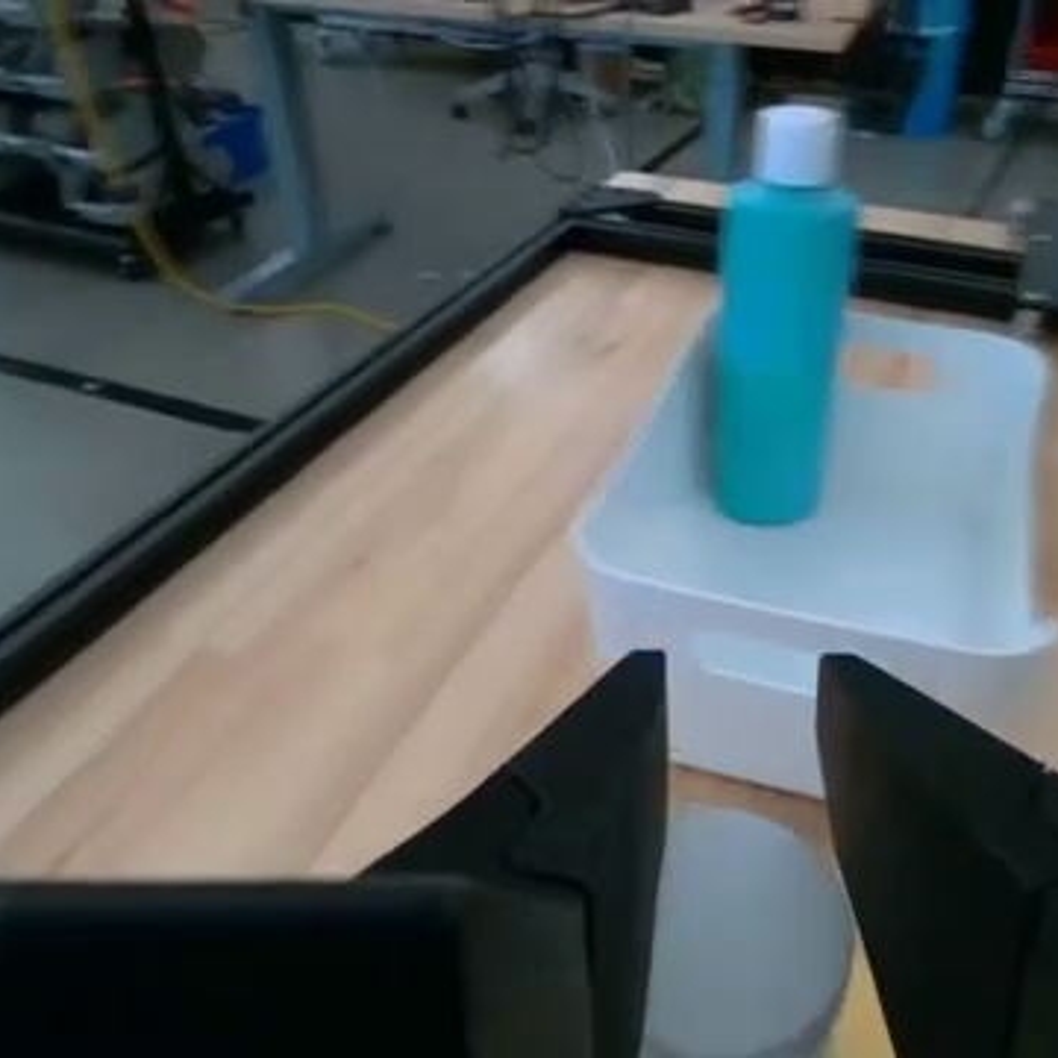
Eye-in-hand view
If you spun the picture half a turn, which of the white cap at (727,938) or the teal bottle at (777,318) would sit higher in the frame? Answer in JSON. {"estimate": "the white cap"}
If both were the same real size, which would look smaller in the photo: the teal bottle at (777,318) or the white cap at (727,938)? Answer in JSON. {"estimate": "the teal bottle"}
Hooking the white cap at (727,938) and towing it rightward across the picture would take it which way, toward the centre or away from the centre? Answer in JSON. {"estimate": "away from the centre"}
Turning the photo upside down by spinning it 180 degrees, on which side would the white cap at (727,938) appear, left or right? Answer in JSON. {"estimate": "left"}
